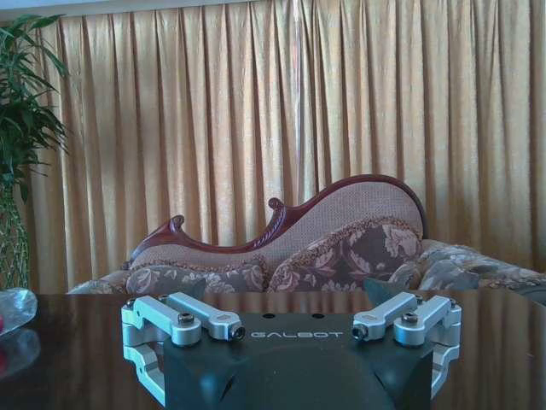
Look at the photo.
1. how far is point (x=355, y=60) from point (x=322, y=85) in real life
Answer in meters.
0.29 meters.
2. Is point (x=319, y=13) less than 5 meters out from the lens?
Yes.
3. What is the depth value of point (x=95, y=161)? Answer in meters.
2.48 meters.
